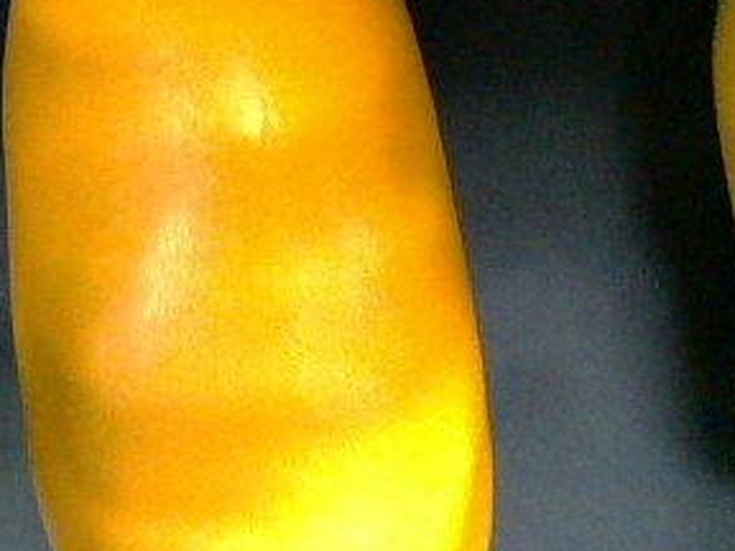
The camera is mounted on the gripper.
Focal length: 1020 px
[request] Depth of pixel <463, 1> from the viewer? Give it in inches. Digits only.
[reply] 6.1
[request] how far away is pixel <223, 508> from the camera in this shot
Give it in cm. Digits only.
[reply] 10.9
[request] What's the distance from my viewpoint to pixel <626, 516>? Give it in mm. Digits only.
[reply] 167
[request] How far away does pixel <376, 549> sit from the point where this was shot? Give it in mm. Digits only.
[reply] 113
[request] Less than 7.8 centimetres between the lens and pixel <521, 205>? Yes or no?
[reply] No
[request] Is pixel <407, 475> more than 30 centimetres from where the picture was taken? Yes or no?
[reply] No
